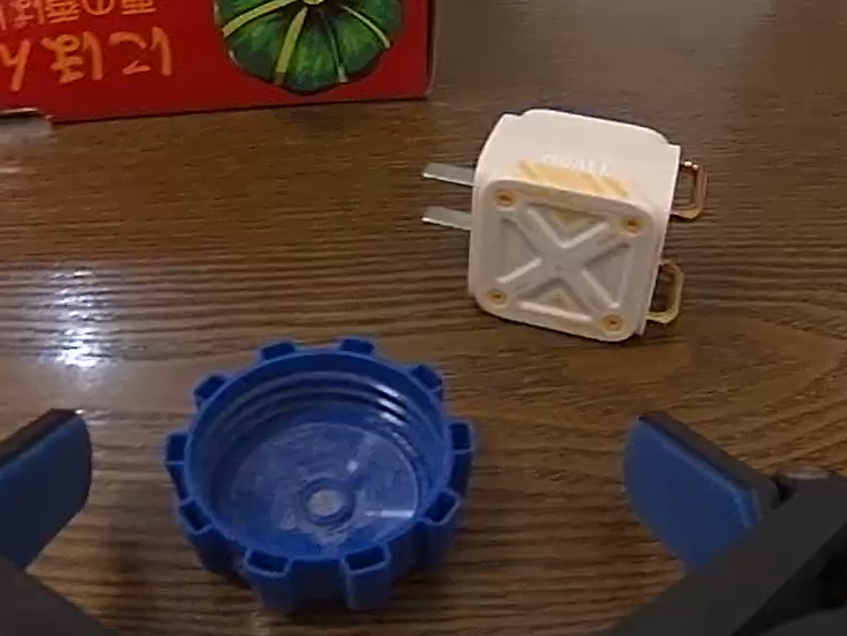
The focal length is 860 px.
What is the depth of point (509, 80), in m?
0.296
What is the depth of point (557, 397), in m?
0.179
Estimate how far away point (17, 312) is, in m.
0.208
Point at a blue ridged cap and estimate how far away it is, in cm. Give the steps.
Pixel: (317, 470)
Edges: (171, 477), (469, 472)
Span in the image = sqrt((469 - 171)^2 + (477 - 472)^2) = 298 px
Actual span ≈ 5.1 cm
Distance = focal length * actual span / span in the image = 860 * 5.1 / 298 = 14.7 cm
